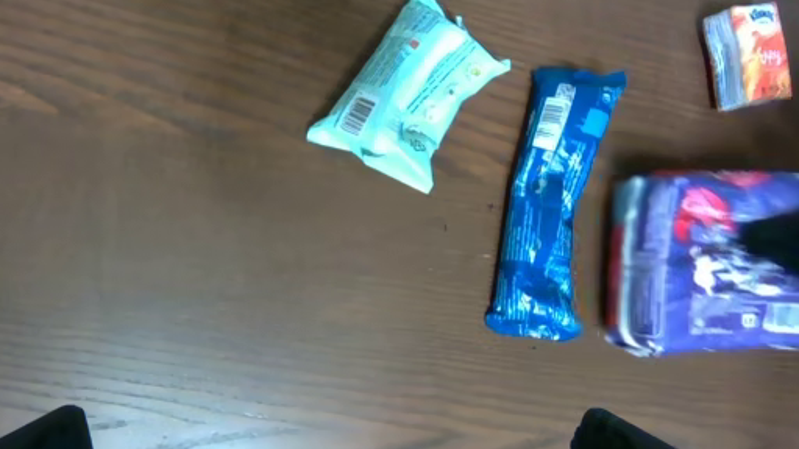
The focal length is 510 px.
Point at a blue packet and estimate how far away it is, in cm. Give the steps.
Position in the image: (576, 94)
Edges: (531, 336), (579, 70)
Size in pixels = sqrt((579 - 531)**2 + (336 - 70)**2) = 270 px
Actual size ~ 18.8 cm
Depth = focal length * actual size / size in pixels = 510 * 18.8 / 270 = 35.5 cm
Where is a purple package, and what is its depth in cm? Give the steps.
Position in the image: (701, 296)
Edges: (715, 173), (715, 350)
Size in pixels = 350 - 173 = 177 px
Actual size ~ 12.0 cm
Depth = focal length * actual size / size in pixels = 510 * 12.0 / 177 = 34.6 cm
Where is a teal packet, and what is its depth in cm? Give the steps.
Position in the image: (429, 67)
Edges: (366, 164), (466, 30)
Size in pixels = sqrt((466 - 366)**2 + (164 - 30)**2) = 167 px
Actual size ~ 10.5 cm
Depth = focal length * actual size / size in pixels = 510 * 10.5 / 167 = 32.1 cm
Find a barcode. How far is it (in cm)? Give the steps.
Position in the image: (358, 116)
Edges: (349, 131), (367, 97)
Size in pixels = sqrt((367 - 349)**2 + (131 - 97)**2) = 38 px
Actual size ~ 2.4 cm
Depth = focal length * actual size / size in pixels = 510 * 2.4 / 38 = 32.2 cm
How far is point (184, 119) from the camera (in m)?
0.318
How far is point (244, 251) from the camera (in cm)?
32.5
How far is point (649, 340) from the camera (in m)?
0.338
